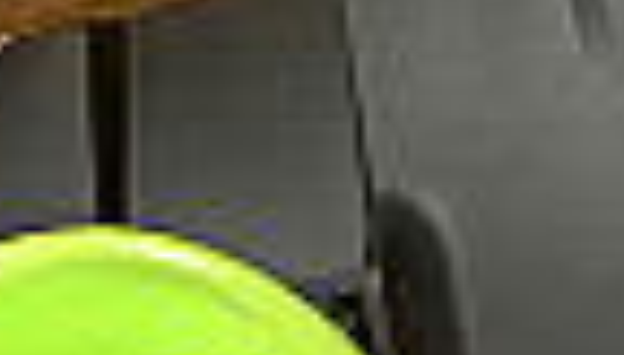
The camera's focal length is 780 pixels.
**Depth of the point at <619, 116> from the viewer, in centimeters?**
40.0

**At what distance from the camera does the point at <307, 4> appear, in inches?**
21.2

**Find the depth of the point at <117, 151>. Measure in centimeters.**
55.8

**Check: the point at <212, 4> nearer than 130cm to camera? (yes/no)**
yes

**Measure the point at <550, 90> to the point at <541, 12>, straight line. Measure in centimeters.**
4.4

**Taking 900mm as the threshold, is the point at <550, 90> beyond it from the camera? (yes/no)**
no

